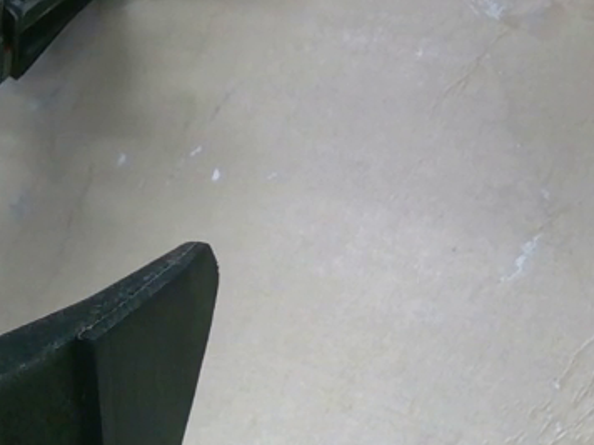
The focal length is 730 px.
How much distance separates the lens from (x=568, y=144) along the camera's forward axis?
0.337m

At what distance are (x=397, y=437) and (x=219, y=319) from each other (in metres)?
0.121

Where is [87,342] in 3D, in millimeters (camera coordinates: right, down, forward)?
(-26, 15, 100)

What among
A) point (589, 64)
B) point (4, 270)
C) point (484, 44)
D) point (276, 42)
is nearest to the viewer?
point (589, 64)

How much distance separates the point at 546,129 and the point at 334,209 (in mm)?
120

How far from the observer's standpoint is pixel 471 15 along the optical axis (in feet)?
1.223

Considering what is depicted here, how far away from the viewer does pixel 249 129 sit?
1.407ft

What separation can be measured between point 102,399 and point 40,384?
16 mm

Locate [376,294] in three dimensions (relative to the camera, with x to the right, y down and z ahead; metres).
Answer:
(0.042, 0.037, 0.375)

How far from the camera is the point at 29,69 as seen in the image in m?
0.524

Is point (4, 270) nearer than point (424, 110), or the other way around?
point (424, 110)

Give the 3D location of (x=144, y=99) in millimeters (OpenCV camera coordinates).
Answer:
(-93, -78, 471)

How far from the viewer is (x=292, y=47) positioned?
0.424 meters

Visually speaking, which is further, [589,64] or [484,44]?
[484,44]

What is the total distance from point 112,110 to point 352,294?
0.206m

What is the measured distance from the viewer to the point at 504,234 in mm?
346

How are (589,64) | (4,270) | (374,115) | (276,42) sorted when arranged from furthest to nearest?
(4,270) → (276,42) → (374,115) → (589,64)

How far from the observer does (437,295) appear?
0.358m

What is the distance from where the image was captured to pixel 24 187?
50.6cm

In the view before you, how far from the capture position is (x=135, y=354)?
0.377 ft

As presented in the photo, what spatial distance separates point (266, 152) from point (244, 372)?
4.80 inches

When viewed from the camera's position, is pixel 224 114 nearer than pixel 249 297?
No

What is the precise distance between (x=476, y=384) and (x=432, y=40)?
0.181m
